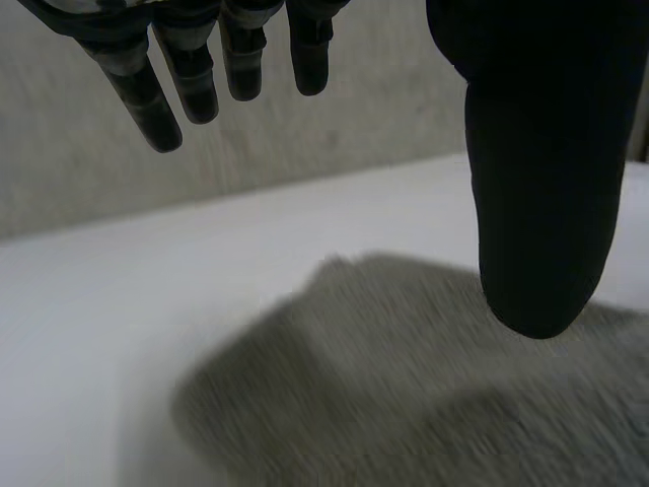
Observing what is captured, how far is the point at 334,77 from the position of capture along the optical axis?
0.694 meters

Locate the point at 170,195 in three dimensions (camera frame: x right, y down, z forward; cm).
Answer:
(-24.9, -8.3, 64.1)

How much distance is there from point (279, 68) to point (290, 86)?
3.3 centimetres

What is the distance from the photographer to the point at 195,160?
0.642 meters

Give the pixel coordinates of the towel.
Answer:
(425, 406)

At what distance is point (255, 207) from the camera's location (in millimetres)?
648

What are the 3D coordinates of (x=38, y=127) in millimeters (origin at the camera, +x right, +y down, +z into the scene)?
(-397, -165, 545)

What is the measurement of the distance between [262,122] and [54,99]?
0.968 feet

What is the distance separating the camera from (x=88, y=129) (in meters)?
0.570

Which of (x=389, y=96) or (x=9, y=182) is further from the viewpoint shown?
(x=389, y=96)

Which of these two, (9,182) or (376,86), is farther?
(376,86)

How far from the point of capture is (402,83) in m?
0.753

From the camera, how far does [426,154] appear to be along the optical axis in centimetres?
82.0

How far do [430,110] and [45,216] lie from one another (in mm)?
696

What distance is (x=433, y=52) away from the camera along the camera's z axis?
0.760 metres

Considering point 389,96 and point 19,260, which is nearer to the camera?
point 19,260

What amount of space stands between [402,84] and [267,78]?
0.866 feet

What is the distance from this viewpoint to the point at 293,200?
0.651 metres
